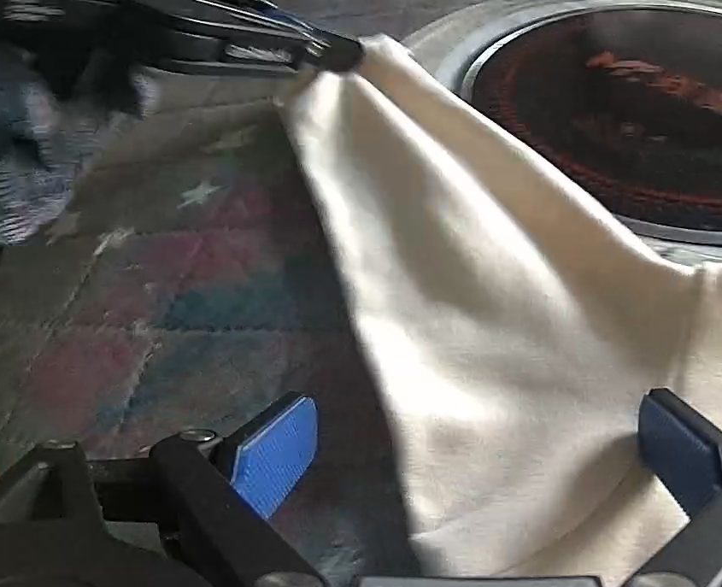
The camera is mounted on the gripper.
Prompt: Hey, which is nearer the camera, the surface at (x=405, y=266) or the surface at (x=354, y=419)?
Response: The surface at (x=354, y=419)

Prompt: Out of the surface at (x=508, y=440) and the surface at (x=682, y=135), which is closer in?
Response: The surface at (x=508, y=440)

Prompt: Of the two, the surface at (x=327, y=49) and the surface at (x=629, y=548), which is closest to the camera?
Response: The surface at (x=629, y=548)

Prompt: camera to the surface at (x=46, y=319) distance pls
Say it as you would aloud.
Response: Twenty-four centimetres

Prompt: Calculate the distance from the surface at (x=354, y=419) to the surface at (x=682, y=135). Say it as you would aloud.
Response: Nineteen centimetres

